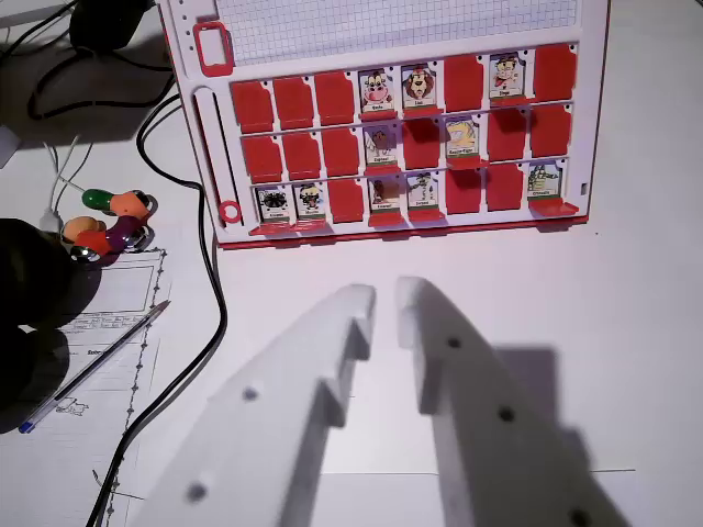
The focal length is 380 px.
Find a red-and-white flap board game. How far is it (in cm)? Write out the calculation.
Position in the image: (385, 121)
Edge pixels: (188, 124), (597, 124)
Size in pixels = 597 - 188 = 409 px
Physical size ≈ 30.7 cm
Distance from the camera = focal length · physical size / size in pixels = 380 · 30.7 / 409 = 28.5 cm
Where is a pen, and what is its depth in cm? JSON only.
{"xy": [93, 368], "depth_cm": 30.9}
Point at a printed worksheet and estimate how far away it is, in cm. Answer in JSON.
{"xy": [99, 329], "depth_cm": 32.2}
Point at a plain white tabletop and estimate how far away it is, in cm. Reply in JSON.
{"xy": [615, 329], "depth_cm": 27.3}
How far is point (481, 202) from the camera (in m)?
0.305
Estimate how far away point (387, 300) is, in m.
0.304
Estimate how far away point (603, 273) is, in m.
0.291
